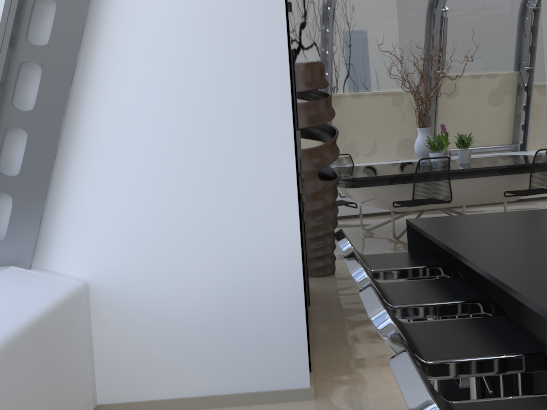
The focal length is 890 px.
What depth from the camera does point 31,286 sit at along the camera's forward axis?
149 inches

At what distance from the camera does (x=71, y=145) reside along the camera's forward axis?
4114 millimetres

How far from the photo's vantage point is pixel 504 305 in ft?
11.2

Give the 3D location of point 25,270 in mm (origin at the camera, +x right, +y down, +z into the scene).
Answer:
(-1088, 285, 4050)

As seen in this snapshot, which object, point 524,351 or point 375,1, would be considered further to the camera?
point 375,1

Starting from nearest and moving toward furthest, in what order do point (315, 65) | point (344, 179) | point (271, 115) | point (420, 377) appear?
point (420, 377)
point (271, 115)
point (315, 65)
point (344, 179)

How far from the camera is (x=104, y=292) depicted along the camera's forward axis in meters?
4.17

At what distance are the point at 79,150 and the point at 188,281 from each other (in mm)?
776

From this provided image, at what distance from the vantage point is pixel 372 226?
11.1 metres

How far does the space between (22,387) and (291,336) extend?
1372 mm

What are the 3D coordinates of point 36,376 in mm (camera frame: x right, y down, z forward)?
(-846, 613, 3318)

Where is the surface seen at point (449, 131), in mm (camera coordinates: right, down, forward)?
(2580, -1075, 12816)

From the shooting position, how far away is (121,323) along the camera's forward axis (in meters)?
4.18

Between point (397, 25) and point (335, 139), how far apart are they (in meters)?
5.19

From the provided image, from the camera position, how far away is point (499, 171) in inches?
356

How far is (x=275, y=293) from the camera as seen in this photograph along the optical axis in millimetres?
4144

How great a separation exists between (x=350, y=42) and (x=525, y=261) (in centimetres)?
999

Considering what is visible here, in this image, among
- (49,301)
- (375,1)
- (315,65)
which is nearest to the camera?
(49,301)

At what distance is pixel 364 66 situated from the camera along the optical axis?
12.2m

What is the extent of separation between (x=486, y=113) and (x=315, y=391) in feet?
30.6

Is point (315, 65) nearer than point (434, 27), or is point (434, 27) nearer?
point (315, 65)

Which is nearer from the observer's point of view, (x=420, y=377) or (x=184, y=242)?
(x=420, y=377)

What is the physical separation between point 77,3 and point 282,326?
1725mm
